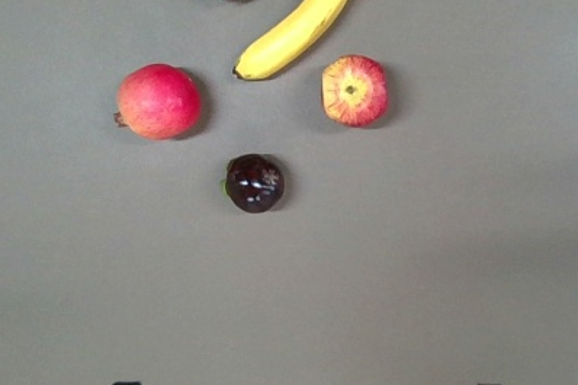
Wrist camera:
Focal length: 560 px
Q: Not the length, the width: how wide is the small dark round fruit seen at column 254, row 183? Answer in metres. Leave out the unit.
A: 0.060
Q: How far is it from the small dark round fruit seen at column 254, row 183 over to the banana seen at column 315, row 13? Answer in metres. Leave out the unit.
A: 0.178
Q: Does the apple seen at column 355, row 92 measure less than 0.02 m from side to side? Answer yes or no.
A: No
Q: What's the z-distance of the banana seen at column 315, row 13 from the camera? Answer in metres. Leave out the unit.
A: 0.550
